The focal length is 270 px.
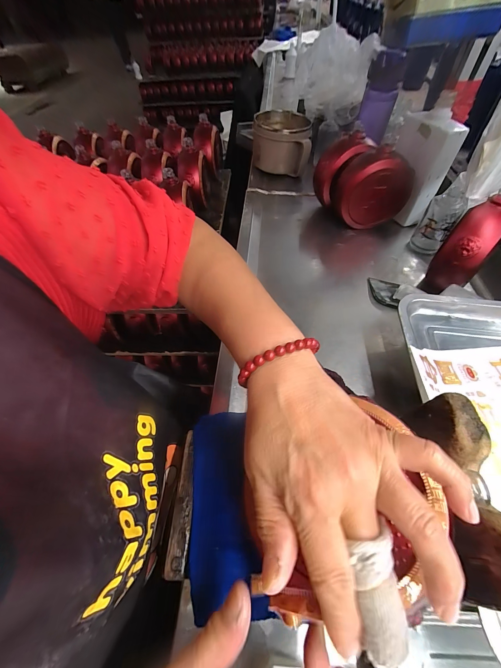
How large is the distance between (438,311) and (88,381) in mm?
405

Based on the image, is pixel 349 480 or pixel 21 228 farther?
pixel 21 228

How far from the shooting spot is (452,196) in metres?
0.462

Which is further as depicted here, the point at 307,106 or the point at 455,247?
the point at 307,106

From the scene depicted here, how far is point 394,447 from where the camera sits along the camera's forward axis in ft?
0.516

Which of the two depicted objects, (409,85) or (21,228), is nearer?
(21,228)

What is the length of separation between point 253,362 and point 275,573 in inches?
4.40

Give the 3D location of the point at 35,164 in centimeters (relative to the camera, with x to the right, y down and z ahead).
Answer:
(-13.4, -10.6, 16.8)

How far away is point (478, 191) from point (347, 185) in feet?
0.677

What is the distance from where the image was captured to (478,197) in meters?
0.366

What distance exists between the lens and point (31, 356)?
0.162m

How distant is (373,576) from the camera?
0.424ft

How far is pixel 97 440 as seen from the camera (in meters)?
0.190

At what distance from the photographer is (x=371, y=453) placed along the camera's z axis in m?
0.149

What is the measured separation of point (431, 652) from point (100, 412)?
32.2 centimetres

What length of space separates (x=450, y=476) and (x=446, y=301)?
0.288 m

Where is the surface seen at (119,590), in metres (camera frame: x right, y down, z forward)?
(-0.081, 0.158, 0.166)

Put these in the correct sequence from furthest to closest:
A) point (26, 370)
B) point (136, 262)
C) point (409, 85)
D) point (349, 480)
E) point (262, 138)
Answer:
point (409, 85) > point (262, 138) > point (136, 262) > point (26, 370) > point (349, 480)

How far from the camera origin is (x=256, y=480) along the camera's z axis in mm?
158

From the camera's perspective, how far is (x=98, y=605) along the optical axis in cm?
15.2

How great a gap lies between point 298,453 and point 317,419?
2.4 centimetres

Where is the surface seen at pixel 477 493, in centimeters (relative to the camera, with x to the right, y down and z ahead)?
(15.0, 10.6, 17.8)

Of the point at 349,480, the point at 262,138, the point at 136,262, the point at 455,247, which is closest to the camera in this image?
the point at 349,480
